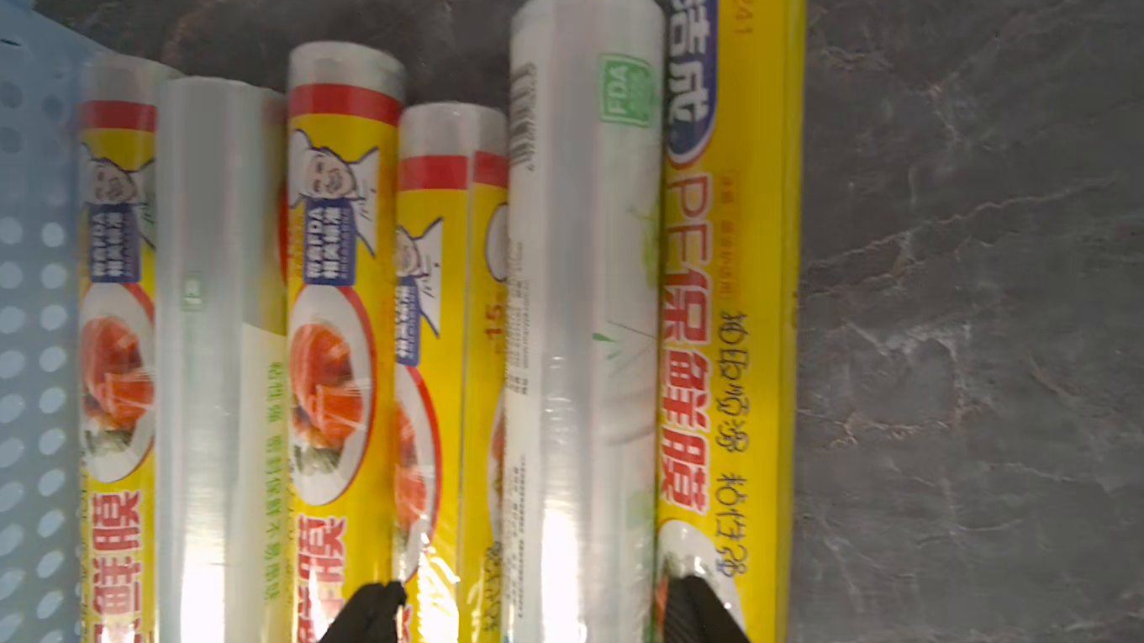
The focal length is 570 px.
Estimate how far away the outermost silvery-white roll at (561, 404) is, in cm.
17.2
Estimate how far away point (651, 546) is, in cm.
17.0
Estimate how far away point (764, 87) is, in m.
0.16
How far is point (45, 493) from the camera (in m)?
0.21
